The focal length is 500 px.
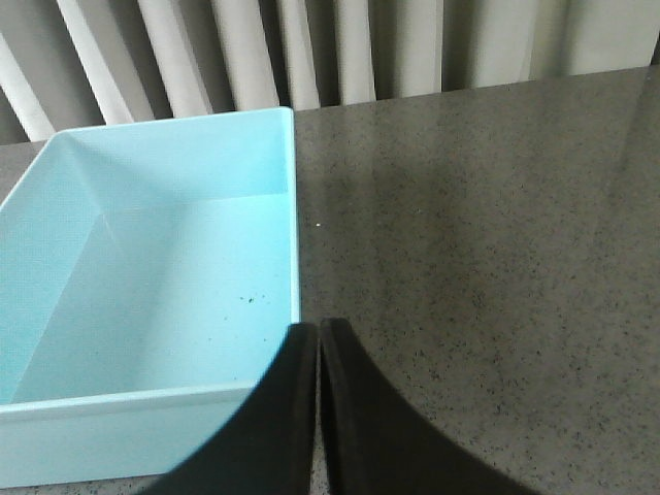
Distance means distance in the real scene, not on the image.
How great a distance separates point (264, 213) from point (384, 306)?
17.8 centimetres

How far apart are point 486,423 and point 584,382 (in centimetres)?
7.8

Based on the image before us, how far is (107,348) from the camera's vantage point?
0.41 metres

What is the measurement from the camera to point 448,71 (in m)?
0.72

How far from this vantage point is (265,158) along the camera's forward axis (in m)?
0.53

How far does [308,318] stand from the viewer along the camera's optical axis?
423mm

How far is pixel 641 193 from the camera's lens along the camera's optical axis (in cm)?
50.6

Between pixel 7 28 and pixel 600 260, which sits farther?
pixel 7 28

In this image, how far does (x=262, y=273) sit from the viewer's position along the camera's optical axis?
46.5 cm

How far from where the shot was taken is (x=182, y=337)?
0.41m

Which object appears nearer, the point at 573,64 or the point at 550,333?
the point at 550,333

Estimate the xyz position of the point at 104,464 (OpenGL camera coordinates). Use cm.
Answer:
(-13.7, -14.6, -31.0)

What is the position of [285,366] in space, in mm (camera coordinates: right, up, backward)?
(-8, -25, -90)

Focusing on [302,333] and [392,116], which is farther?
[392,116]

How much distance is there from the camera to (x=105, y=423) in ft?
0.90

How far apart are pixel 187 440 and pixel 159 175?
0.31m

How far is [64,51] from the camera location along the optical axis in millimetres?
662

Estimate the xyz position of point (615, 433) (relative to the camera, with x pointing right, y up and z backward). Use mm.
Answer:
(182, -134, -327)

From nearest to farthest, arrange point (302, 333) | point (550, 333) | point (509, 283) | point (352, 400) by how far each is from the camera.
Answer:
point (352, 400) → point (302, 333) → point (550, 333) → point (509, 283)

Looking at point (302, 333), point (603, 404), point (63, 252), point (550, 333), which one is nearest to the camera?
point (302, 333)

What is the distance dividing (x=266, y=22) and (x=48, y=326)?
0.43m

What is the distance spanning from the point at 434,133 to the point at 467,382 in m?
0.35

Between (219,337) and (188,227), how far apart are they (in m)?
0.16
